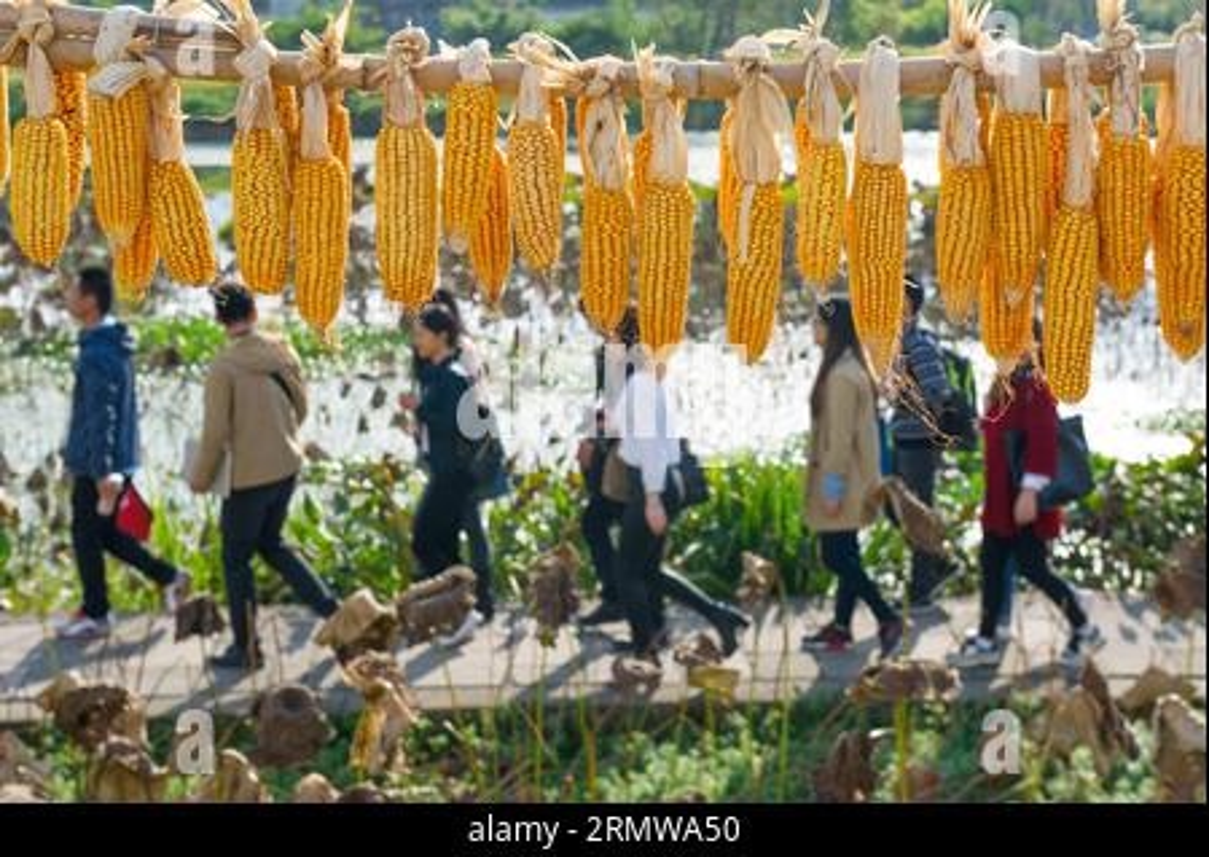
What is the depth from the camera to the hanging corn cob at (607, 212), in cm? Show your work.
Edges: (602, 56), (607, 333)
True size parallel to the image plane ≈ 31.1 cm
Size in pixels = √((607 - 602)² + (333 - 56)²) = 277 px
Focal length ≈ 4220 px
Depth = focal length × true size / size in pixels = 4220 × 31.1 / 277 = 473.8 cm
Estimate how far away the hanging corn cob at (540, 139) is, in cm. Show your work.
Edges: (538, 34), (532, 270)
True size parallel to the image plane ≈ 25.9 cm
Size in pixels = √((538 - 532)² + (270 - 34)²) = 236 px
Depth = focal length × true size / size in pixels = 4220 × 25.9 / 236 = 463.1 cm
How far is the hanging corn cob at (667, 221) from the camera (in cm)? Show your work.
Edges: (653, 48), (661, 359)
True size parallel to the image plane ≈ 35.3 cm
Size in pixels = √((661 - 653)² + (359 - 48)²) = 311 px
Depth = focal length × true size / size in pixels = 4220 × 35.3 / 311 = 479.0 cm
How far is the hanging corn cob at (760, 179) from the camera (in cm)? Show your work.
Edges: (762, 36), (745, 362)
True size parallel to the image plane ≈ 36.7 cm
Size in pixels = √((762 - 745)² + (362 - 36)²) = 326 px
Depth = focal length × true size / size in pixels = 4220 × 36.7 / 326 = 475.1 cm
